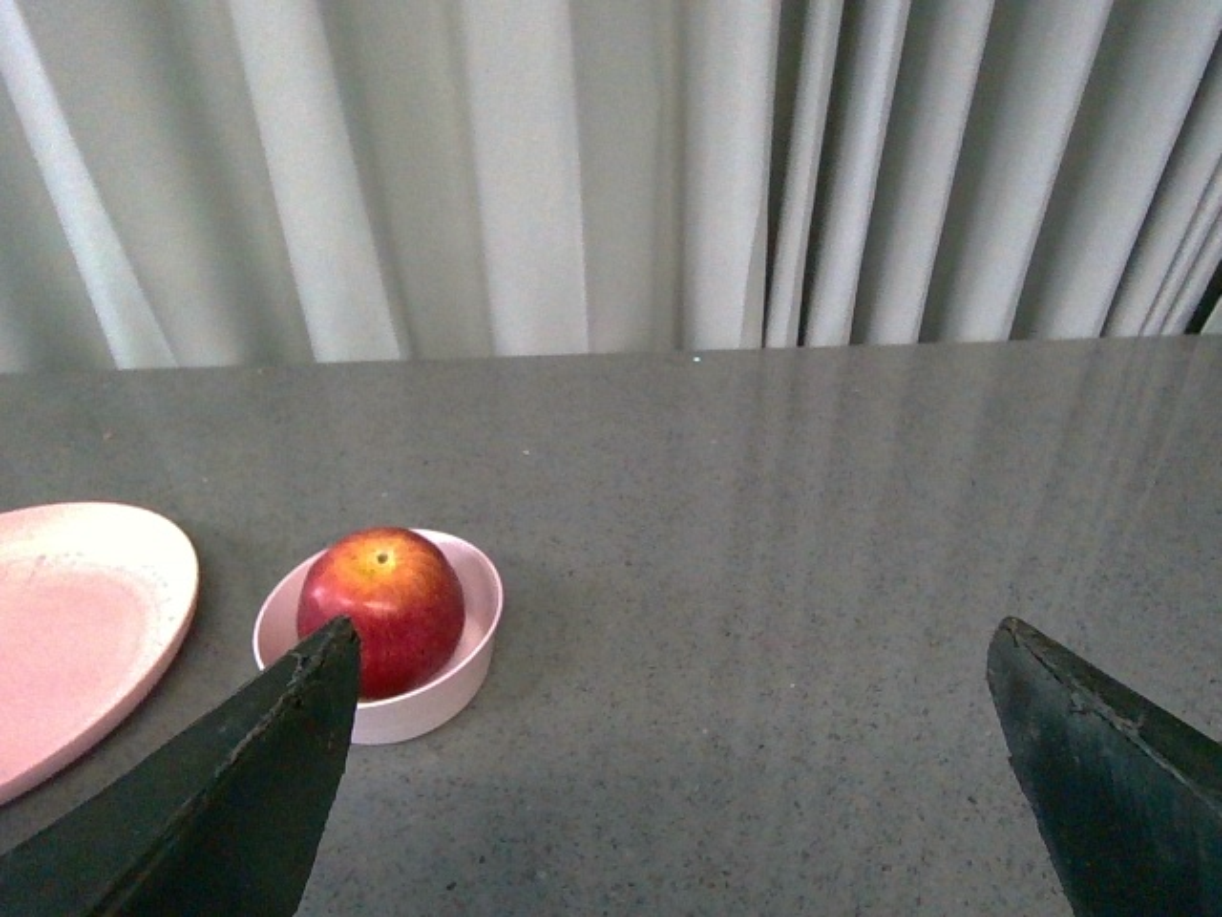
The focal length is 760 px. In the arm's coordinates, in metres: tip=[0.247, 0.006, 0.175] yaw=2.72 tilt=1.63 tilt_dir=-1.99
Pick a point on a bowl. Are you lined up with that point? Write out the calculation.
Bowl: pixel (401, 717)
Where the gripper would land, going straight down: below the image
Offset right in the image ≈ -0.113 m
Offset up in the image ≈ 0.183 m
Image right, in the arm's axes = (cos(yaw), sin(yaw)) = (cos(2.72), sin(2.72)) = (-0.912, 0.409)
Image up, in the arm's axes = (-sin(yaw), cos(yaw)) = (-0.409, -0.912)
Move = offset right × image right + offset up × image up = -0.113 × (-0.912, 0.409) + 0.183 × (-0.409, -0.912) = (0.028, -0.213) m
New position = tip + move = (0.247, 0.006) + (0.028, -0.213) = (0.275, -0.207) m
Length of the move = √(0.028² + (-0.213)²) = 0.215 m
Lined up (within 0.02 m)? 0.215 ≥ 0.02, so no
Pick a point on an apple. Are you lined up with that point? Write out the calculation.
Apple: pixel (384, 577)
Where the gripper would land, going straight down: below the image
Offset right in the image ≈ -0.120 m
Offset up in the image ≈ 0.214 m
Image right, in the arm's axes = (cos(yaw), sin(yaw)) = (cos(2.72), sin(2.72)) = (-0.912, 0.409)
Image up, in the arm's axes = (-sin(yaw), cos(yaw)) = (-0.409, -0.912)
Move = offset right × image right + offset up × image up = -0.120 × (-0.912, 0.409) + 0.214 × (-0.409, -0.912) = (0.022, -0.244) m
New position = tip + move = (0.247, 0.006) + (0.022, -0.244) = (0.269, -0.238) m
Length of the move = √(0.022² + (-0.244)²) = 0.245 m
Lined up (within 0.02 m)? 0.245 ≥ 0.02, so no
